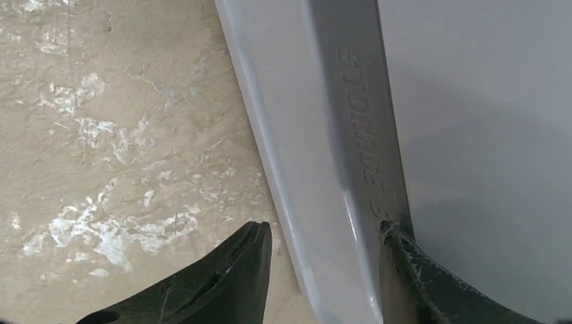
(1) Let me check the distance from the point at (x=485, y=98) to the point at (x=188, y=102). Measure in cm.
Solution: 15.4 centimetres
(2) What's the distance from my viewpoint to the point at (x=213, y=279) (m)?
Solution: 0.095 metres
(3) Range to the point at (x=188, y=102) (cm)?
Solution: 23.1 centimetres
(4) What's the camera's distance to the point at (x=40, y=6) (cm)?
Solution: 20.2 centimetres
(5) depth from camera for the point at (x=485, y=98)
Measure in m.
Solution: 0.114 metres
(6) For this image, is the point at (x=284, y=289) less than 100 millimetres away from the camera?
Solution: No
